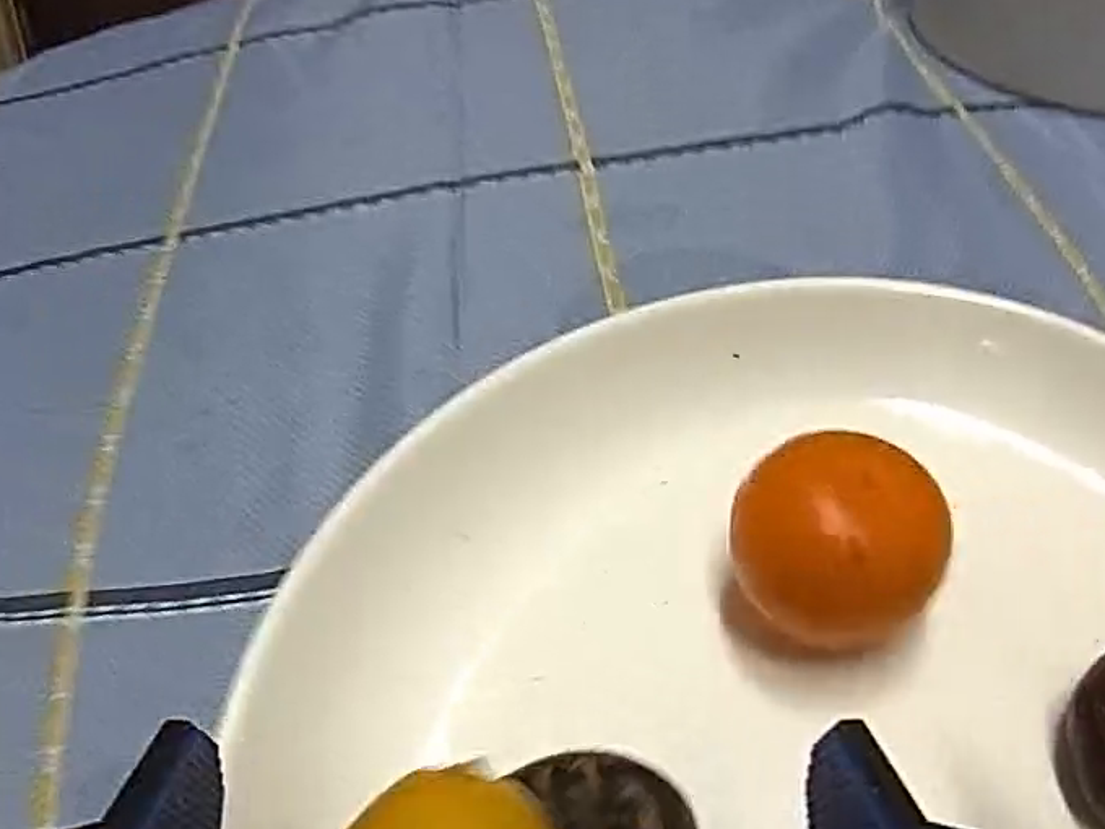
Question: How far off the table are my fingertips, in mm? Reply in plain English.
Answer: The drop is 75 millimetres.

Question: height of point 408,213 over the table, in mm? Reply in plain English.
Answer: It's 0 millimetres up.

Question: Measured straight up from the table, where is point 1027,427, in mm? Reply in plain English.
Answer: Its height is 18 millimetres.

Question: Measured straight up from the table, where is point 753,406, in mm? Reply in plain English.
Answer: It's 19 millimetres up.

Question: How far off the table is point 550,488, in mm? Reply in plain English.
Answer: Its height is 21 millimetres.

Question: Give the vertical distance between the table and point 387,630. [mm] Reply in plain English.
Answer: It's 25 millimetres up.

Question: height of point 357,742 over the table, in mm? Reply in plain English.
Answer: It's 22 millimetres up.

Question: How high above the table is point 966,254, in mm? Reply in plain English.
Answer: Its height is 0 millimetres.

